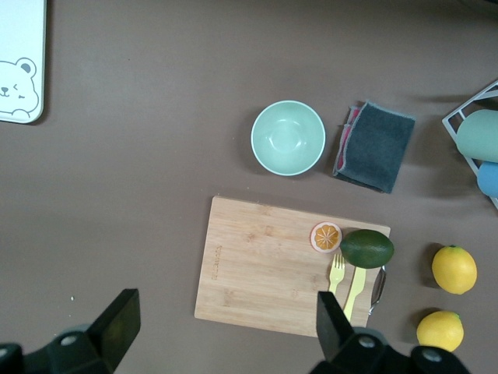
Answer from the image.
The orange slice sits 54.5 cm from the camera.
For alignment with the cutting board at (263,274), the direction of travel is right.
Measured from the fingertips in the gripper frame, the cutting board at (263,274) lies 3.8 cm to the right, 14.6 cm down and 38.2 cm forward.
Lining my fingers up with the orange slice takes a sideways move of 15.0 cm to the right.
